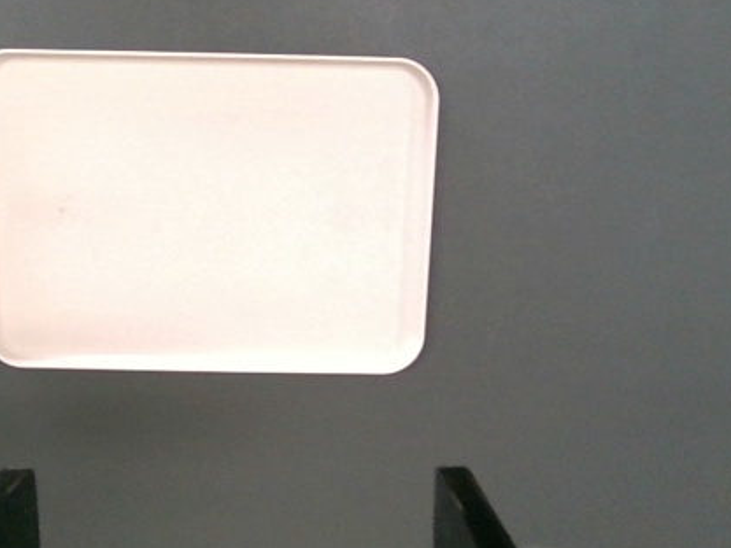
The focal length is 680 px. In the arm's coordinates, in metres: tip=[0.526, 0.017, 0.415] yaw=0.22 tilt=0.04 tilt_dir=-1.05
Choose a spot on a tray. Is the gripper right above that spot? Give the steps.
Tray: at (205, 214)
Where the gripper would land: (255, 230)
Error right in the picture: about -0.041 m
Error up in the picture: about 0.015 m
Picture right, in the arm's axes = (cos(yaw), sin(yaw)) = (cos(0.22), sin(0.22)) = (0.976, 0.218)
Picture up, in the arm's axes = (-sin(yaw), cos(yaw)) = (-0.218, 0.976)
Move = error right * picture right + error up * picture up = -0.041 * (0.976, 0.218) + 0.015 * (-0.218, 0.976) = (-0.043, 0.006) m
Target = tip + move = (0.526, 0.017) + (-0.043, 0.006) = (0.483, 0.023) m
Distance to move = sqrt((-0.043)^2 + 0.006^2) = 0.043 m
Lined up (within 0.02 m)? 0.043 >= 0.02, so no
